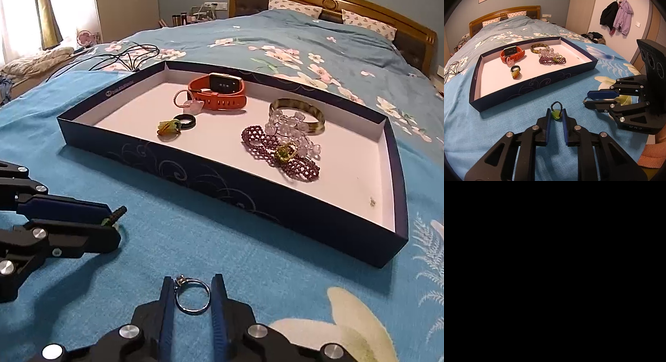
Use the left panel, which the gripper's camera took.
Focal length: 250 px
[request] Distance of point x=345, y=78 from camera < 100 centimetres?
[reply] yes
[request] what is distance of point x=45, y=93 to the camera
Answer in centimeters.
[reply] 35.2
[request] Pick the farther one: point x=242, y=289 or point x=14, y=151.
[reply] point x=14, y=151
[request] the camera and point x=54, y=142 more than 45 centimetres apart?
[reply] no
[request] Need the farther of point x=71, y=361 and point x=287, y=300 from the camera.
[reply] point x=287, y=300
